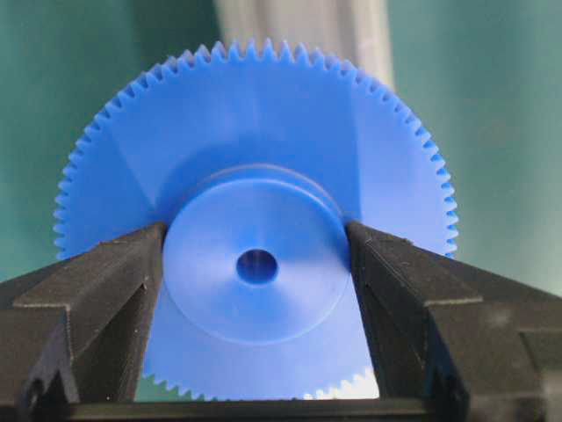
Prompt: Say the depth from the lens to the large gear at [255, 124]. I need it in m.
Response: 0.156 m

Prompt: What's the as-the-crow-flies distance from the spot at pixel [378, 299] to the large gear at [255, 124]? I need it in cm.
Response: 5.9 cm

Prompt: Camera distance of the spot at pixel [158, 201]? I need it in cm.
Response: 16.3 cm

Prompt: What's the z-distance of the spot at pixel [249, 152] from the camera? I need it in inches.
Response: 6.2 in

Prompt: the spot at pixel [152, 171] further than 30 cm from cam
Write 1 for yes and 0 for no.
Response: 0

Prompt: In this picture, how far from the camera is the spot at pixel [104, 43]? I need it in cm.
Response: 23.6 cm

